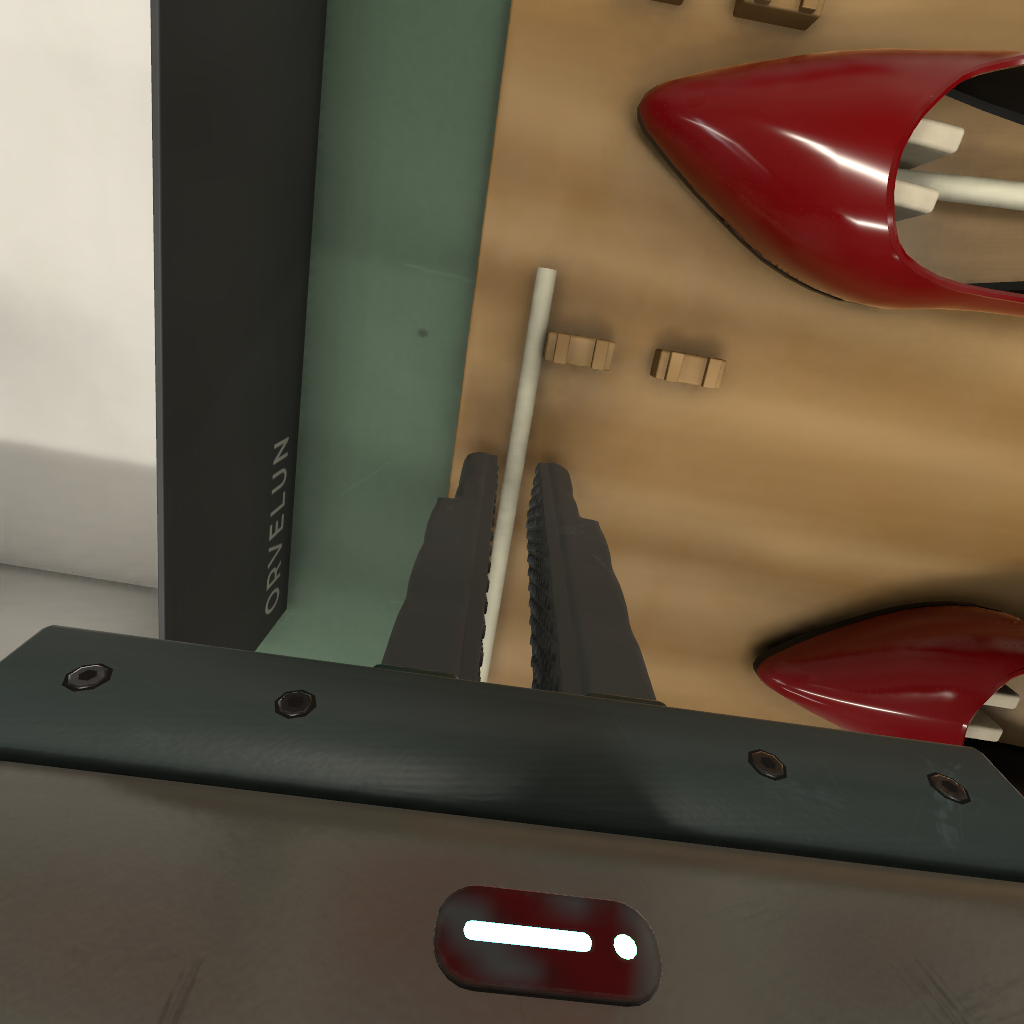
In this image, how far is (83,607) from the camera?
8.95 inches

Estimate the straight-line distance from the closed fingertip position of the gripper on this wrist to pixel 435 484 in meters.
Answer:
0.043

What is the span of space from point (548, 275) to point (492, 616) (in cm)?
13.2

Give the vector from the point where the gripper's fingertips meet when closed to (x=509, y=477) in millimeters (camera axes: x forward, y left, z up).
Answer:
(14, 1, 5)

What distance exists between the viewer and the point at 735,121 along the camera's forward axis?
0.542ft

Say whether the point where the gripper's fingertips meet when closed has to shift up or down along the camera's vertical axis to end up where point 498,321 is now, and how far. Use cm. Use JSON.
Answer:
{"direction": "up", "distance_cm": 6.0}

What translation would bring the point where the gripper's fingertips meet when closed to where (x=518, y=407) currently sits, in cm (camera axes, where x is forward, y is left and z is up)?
(0.6, -0.2, 3.0)

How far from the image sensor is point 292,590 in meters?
0.253

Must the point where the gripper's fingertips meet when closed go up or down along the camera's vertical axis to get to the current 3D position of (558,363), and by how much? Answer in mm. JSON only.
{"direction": "up", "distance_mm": 47}

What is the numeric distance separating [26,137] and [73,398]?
87 millimetres

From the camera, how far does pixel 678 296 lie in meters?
0.207

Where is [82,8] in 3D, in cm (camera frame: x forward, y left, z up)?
(18.4, 13.5, 15.9)

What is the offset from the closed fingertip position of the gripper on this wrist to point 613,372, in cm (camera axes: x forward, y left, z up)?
(0.7, -3.7, 4.4)

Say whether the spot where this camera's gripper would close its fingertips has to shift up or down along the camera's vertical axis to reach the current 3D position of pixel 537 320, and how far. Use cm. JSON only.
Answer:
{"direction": "up", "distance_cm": 5.9}

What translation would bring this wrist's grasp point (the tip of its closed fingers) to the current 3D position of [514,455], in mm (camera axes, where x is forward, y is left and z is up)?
(11, -1, 13)

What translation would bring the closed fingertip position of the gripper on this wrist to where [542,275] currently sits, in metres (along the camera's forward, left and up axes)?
(-0.010, -0.010, 0.073)

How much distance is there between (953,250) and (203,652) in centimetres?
23.9

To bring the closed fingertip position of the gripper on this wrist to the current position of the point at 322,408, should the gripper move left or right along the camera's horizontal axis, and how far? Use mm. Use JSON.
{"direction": "left", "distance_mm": 74}

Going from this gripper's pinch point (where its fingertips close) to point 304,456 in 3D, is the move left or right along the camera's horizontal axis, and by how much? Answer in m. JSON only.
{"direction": "left", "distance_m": 0.084}

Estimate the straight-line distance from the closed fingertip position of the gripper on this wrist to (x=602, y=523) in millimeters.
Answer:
47
